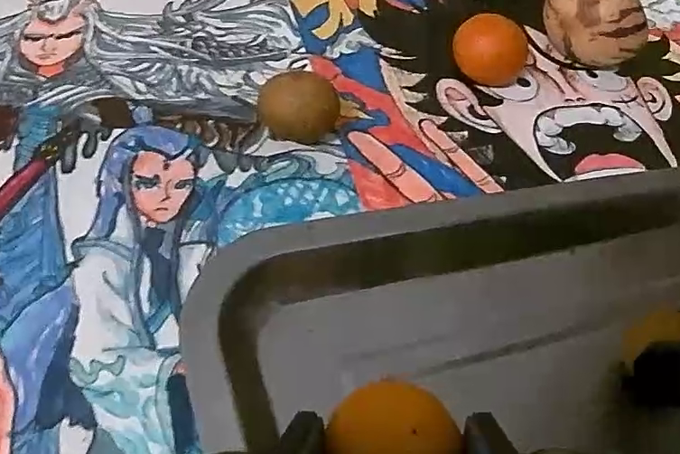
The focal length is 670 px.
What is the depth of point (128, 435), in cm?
16.9
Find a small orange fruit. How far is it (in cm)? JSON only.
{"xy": [490, 48], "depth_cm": 27.8}
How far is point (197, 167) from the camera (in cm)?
22.1
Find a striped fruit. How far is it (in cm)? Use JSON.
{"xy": [596, 16], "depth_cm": 29.1}
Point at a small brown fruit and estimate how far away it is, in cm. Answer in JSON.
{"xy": [300, 104], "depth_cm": 23.1}
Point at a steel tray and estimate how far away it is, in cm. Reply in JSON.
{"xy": [244, 345], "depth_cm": 19.0}
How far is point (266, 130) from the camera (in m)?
0.24
